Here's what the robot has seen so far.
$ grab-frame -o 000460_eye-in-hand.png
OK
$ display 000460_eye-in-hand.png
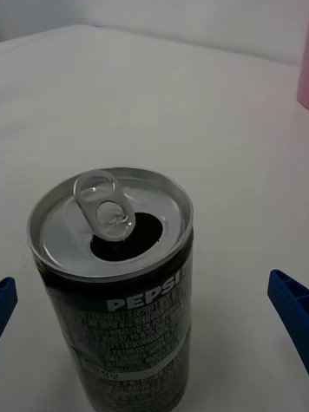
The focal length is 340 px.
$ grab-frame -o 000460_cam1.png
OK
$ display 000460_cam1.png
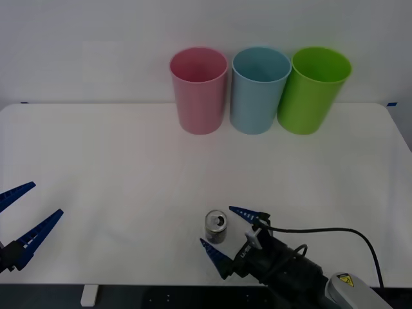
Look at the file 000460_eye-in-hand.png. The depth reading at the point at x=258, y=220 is 25.3 cm.
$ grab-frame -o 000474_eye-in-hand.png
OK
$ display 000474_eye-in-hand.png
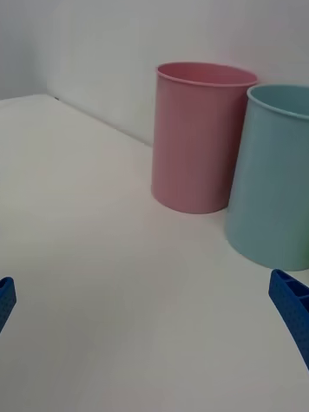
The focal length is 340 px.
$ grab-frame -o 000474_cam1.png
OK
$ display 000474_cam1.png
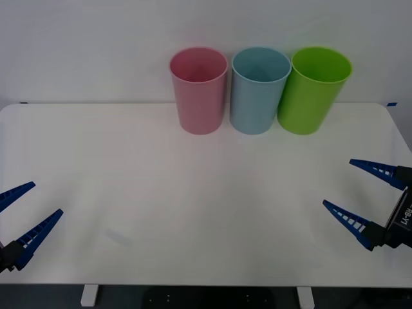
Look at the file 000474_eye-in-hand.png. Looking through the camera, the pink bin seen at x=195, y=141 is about 51.7 cm away.
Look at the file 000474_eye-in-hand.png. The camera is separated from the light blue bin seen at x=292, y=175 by 41.3 cm.
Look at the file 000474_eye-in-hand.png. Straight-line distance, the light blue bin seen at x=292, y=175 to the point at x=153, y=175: 26.4 cm.
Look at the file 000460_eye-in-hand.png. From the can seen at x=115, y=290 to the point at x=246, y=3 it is 57.9 cm.
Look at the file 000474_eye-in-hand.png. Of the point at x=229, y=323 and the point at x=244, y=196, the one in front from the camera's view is the point at x=229, y=323.
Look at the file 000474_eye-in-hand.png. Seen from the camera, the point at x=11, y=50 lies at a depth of 116.3 cm.
